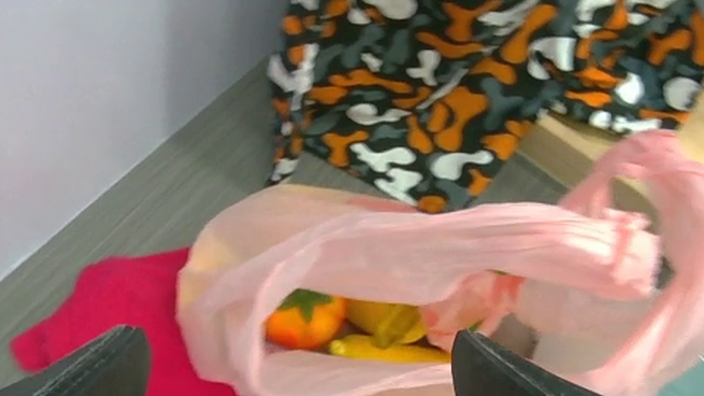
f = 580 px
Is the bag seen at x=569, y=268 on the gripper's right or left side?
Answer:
right
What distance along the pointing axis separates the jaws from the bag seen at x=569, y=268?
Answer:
0.041 m
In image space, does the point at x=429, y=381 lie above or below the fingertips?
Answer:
below
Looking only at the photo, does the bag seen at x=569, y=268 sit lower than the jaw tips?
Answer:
no
